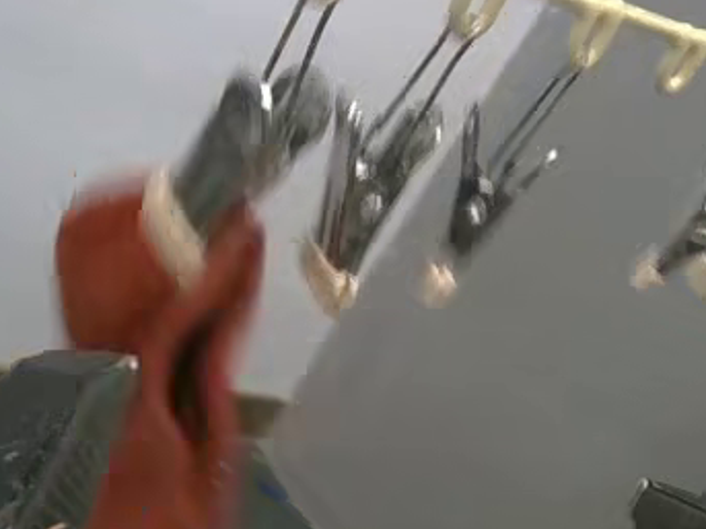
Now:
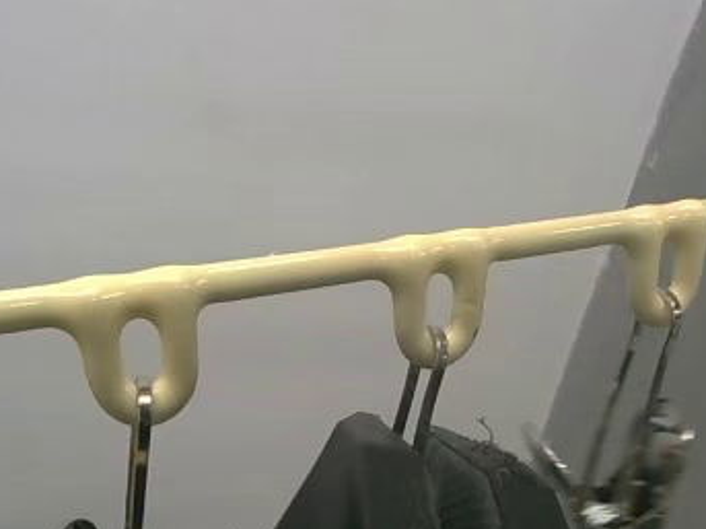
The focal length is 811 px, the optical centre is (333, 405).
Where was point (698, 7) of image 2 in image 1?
out of view
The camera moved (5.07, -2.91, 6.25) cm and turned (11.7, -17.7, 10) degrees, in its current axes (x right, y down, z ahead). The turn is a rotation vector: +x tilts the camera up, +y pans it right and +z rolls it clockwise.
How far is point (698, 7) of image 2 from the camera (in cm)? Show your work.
Match in image 1: out of view, so can't triangulate
Depth by eye ≈ 87.6 cm
